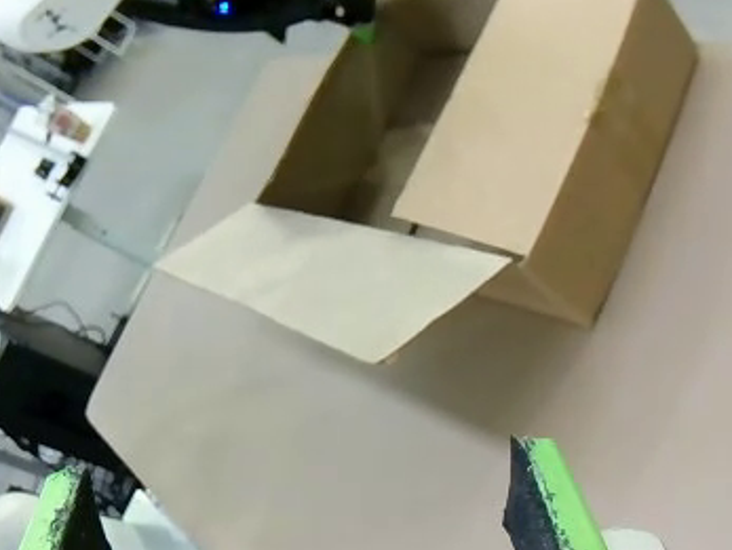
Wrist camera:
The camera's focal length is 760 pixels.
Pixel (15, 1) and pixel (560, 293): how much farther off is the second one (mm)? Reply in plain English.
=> Approximately 86 millimeters.
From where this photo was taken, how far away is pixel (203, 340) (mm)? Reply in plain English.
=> It's 907 millimeters away.
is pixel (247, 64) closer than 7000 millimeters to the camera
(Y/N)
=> Y
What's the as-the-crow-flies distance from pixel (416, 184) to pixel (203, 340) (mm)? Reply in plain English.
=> I get 440 millimeters.
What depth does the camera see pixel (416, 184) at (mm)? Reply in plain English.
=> It's about 564 millimeters away.
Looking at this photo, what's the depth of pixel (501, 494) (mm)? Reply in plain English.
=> It's 539 millimeters away.
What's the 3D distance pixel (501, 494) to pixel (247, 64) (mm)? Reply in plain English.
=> About 3053 millimeters.
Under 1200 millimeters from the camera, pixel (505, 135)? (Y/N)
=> Y
